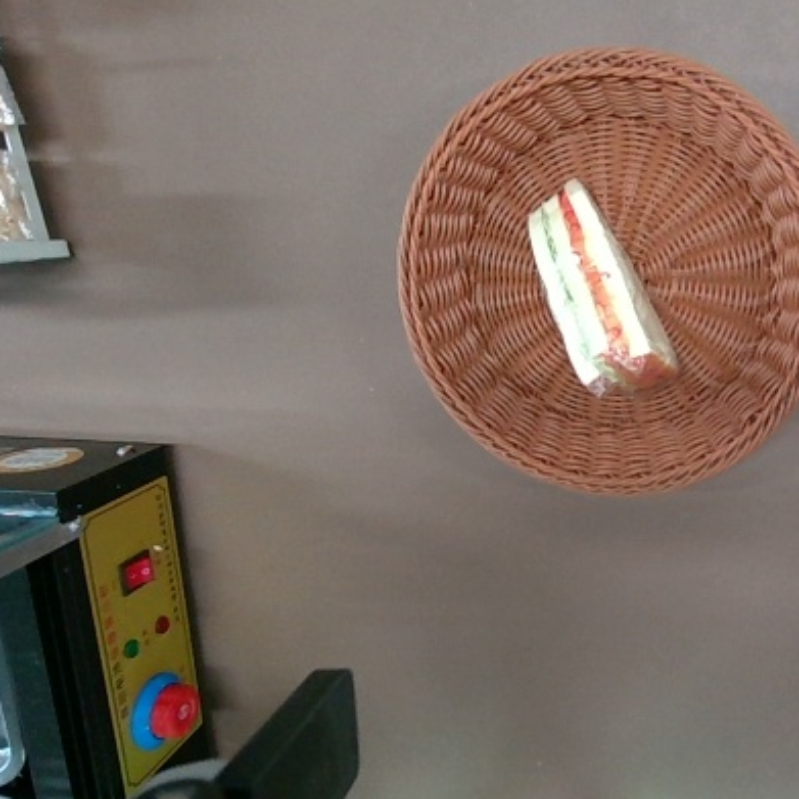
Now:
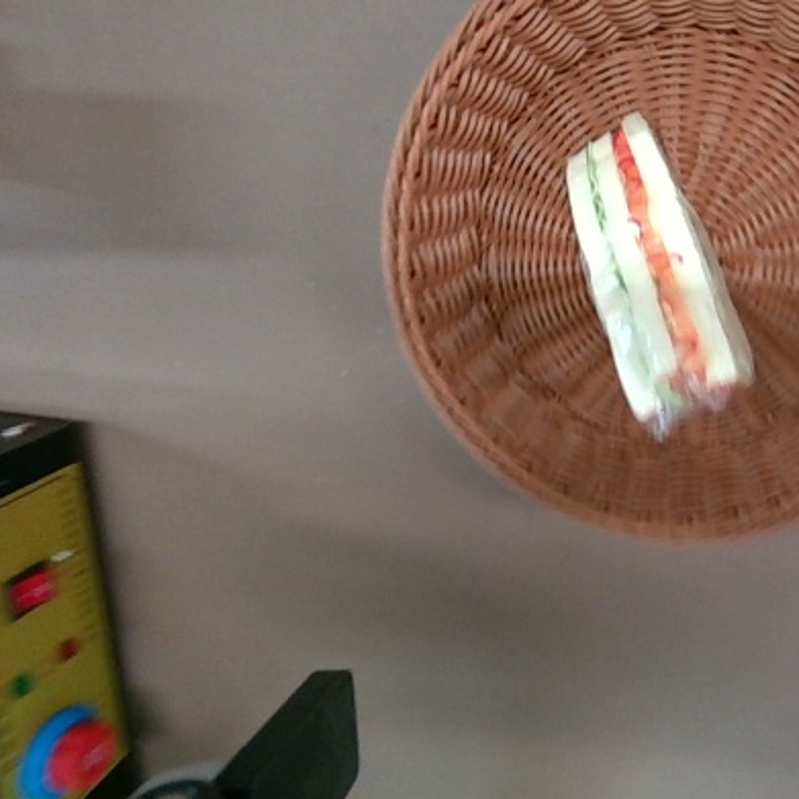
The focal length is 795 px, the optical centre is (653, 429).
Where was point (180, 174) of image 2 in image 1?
[244, 248]
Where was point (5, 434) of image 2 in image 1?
[117, 453]
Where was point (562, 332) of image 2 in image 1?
[535, 343]
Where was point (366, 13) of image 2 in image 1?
[378, 123]
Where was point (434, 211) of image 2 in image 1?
[434, 259]
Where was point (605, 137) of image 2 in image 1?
[554, 197]
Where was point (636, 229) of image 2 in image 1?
[577, 258]
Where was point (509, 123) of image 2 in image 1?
[485, 193]
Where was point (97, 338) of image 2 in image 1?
[180, 377]
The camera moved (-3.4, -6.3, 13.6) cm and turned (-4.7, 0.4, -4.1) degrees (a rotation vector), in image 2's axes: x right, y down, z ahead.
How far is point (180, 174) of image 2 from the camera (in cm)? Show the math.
Match in image 1: (244, 248)
Lens distortion: small
Corrected for the turn = (244, 248) rotated by (4.7, -0.4, 4.1) degrees = (244, 147)
Disparity in x = 244 - 180 = 64 px
Pixels from centre = 244 - 653 = -409 px
Depth = (focal length · move right - pixels from centre · move ahead) / disparity = (795 · (-3.4) - (-409) · 13.6) / 64 = (-2703 - (-5562.4)) / 64 = 2859.4 / 64 = 44.7 cm
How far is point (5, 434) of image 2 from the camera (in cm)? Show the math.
Match in image 1: (117, 453)
Lens distortion: small
Corrected for the turn = (117, 453) rotated by (4.7, -0.4, 4.1) degrees = (109, 349)
Disparity in x = 109 - 5 = 104 px
Pixels from centre = 109 - 653 = -544 px
Depth = (focal length · move right - pixels from centre · move ahead) / disparity = (795 · (-3.4) - (-544) · 13.6) / 104 = (-2703 - (-7398.4)) / 104 = 4695.4 / 104 = 45.1 cm
